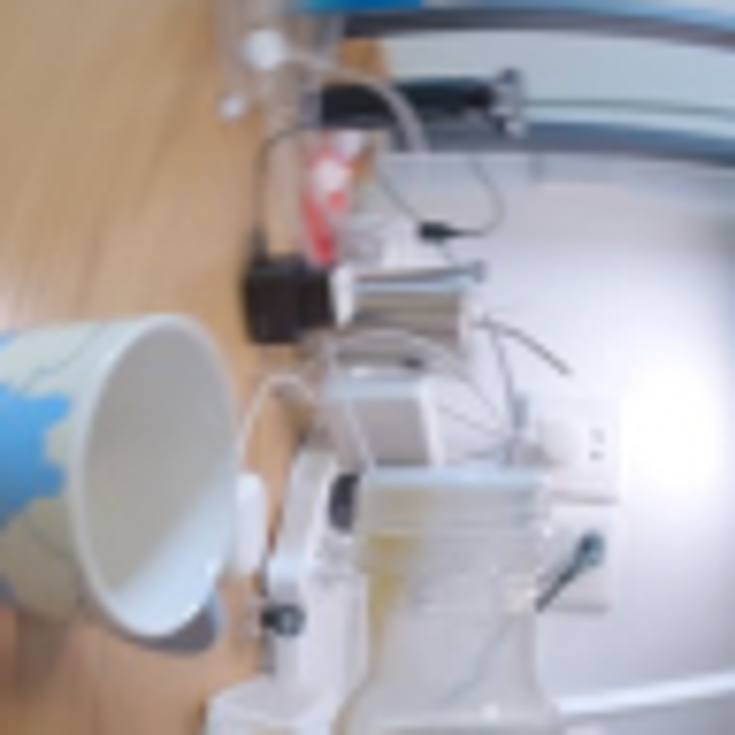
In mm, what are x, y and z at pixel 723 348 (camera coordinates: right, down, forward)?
(317, -28, 545)

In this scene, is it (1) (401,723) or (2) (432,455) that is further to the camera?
(2) (432,455)

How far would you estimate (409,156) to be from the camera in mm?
661

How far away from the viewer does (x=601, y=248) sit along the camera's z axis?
1.959ft

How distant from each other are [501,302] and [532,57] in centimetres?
30.5

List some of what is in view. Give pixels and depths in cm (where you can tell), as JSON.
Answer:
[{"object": "white cup", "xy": [80, 470], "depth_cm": 12.9}, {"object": "clear plastic bottle", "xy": [447, 715]}]

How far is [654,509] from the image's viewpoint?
520 millimetres

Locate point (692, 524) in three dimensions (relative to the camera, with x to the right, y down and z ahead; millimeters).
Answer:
(275, 126, 509)

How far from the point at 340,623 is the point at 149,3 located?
1.505 feet

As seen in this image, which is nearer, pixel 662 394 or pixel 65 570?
pixel 65 570

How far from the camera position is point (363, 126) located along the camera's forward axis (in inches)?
19.09

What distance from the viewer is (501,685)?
0.325ft

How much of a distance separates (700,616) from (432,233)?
40.9 centimetres

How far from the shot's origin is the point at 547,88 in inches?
26.08

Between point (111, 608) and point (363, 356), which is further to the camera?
point (363, 356)

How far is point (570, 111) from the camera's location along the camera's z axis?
64.2 cm

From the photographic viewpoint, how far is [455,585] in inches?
3.97

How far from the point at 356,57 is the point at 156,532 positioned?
44.5 cm
